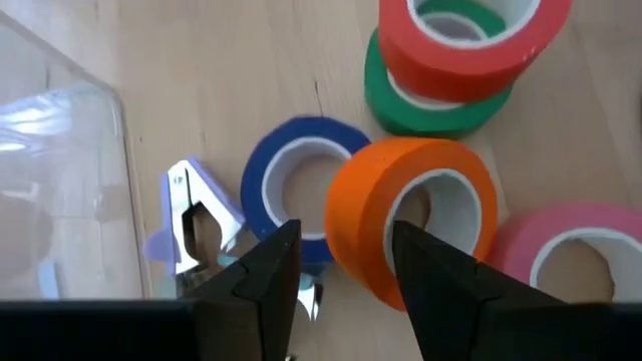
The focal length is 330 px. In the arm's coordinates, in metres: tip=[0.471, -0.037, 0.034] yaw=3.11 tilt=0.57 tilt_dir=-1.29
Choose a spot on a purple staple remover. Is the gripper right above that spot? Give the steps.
Purple staple remover: at (191, 189)
Where the gripper would land: (351, 234)
Error right in the image ≈ -0.080 m
Error up in the image ≈ 0.021 m
Image right, in the arm's axes = (cos(yaw), sin(yaw)) = (cos(3.11), sin(3.11)) = (-1.000, 0.032)
Image up, in the arm's axes = (-sin(yaw), cos(yaw)) = (-0.032, -1.000)
Move = error right × image right + error up × image up = -0.080 × (-1.000, 0.032) + 0.021 × (-0.032, -1.000) = (0.079, -0.024) m
Goal = tip + move = (0.471, -0.037) + (0.079, -0.024) = (0.550, -0.061) m
Distance to move = √(0.079² + (-0.024)²) = 0.083 m
Lined up (within 0.02 m)? 0.083 ≥ 0.02, so no
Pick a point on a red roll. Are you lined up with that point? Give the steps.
Red roll: at (453, 69)
Where the gripper would land: (351, 234)
Error right in the image ≈ 0.035 m
Error up in the image ≈ 0.053 m
Image right, in the arm's axes = (cos(yaw), sin(yaw)) = (cos(3.11), sin(3.11)) = (-1.000, 0.032)
Image up, in the arm's axes = (-sin(yaw), cos(yaw)) = (-0.032, -1.000)
Move = error right × image right + error up × image up = 0.035 × (-1.000, 0.032) + 0.053 × (-0.032, -1.000) = (-0.037, -0.052) m
Goal = tip + move = (0.471, -0.037) + (-0.037, -0.052) = (0.434, -0.089) m
Distance to move = √((-0.037)² + (-0.052)²) = 0.064 m
Lined up (within 0.02 m)? 0.064 ≥ 0.02, so no
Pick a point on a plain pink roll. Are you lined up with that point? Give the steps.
Plain pink roll: at (605, 225)
Where the gripper would land: (351, 234)
Error right in the image ≈ 0.088 m
Error up in the image ≈ 0.004 m
Image right, in the arm's axes = (cos(yaw), sin(yaw)) = (cos(3.11), sin(3.11)) = (-1.000, 0.032)
Image up, in the arm's axes = (-sin(yaw), cos(yaw)) = (-0.032, -1.000)
Move = error right × image right + error up × image up = 0.088 × (-1.000, 0.032) + 0.004 × (-0.032, -1.000) = (-0.088, -0.001) m
Goal = tip + move = (0.471, -0.037) + (-0.088, -0.001) = (0.383, -0.038) m
Distance to move = √((-0.088)² + (-0.001)²) = 0.088 m
Lined up (within 0.02 m)? 0.088 ≥ 0.02, so no
